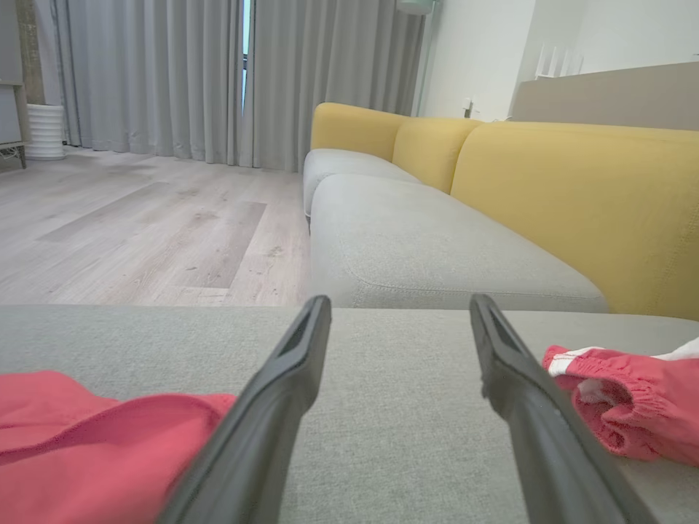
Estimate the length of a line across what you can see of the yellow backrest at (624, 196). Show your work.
True span ≈ 40.8 cm
Edge pixels: (609, 302), (634, 128)
Span in the image = sqrt((634 - 609)^2 + (302 - 128)^2) = 176 px
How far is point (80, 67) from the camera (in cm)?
264.0
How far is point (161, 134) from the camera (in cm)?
297.9
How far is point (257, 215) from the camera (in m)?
1.92
